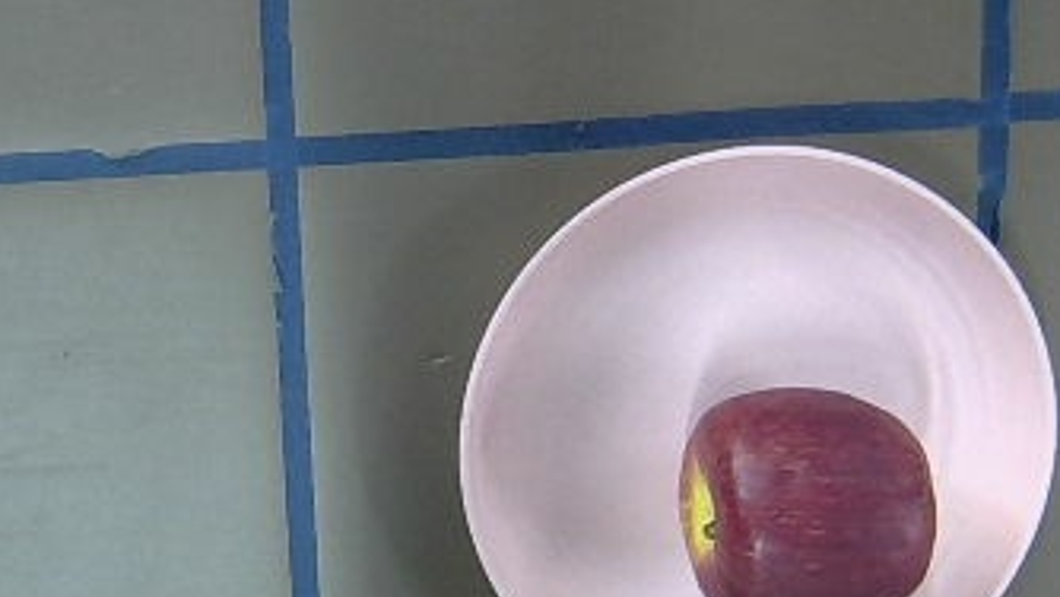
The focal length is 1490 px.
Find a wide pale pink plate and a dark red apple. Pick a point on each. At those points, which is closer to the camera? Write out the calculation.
Wide pale pink plate: at (610, 589), depth ≈ 51.7 cm
Dark red apple: at (807, 506), depth ≈ 44.1 cm
Compare the depths: 44.1 < 51.7
Closer to the camera: dark red apple
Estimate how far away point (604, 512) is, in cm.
51.5
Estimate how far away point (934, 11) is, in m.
0.492
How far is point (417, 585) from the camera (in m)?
0.527
